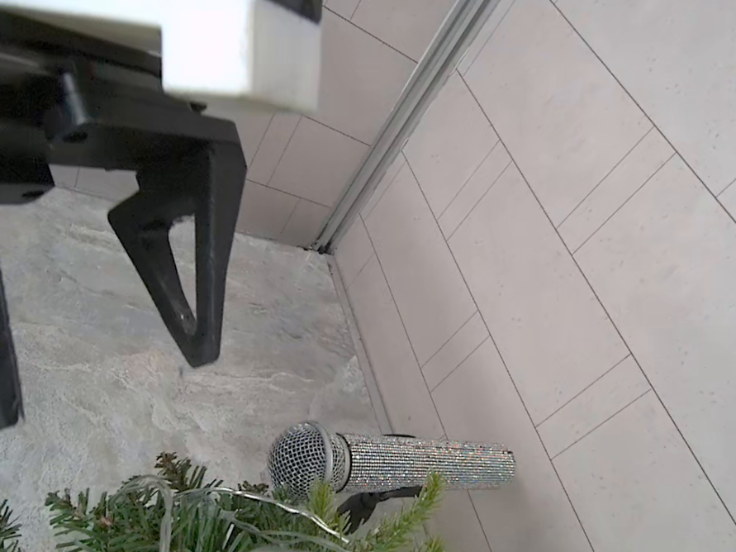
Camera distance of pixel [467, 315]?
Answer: Its depth is about 696 mm.
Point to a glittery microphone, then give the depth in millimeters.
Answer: [386, 465], 380 mm
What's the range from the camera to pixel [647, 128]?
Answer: It's roughly 546 mm from the lens.
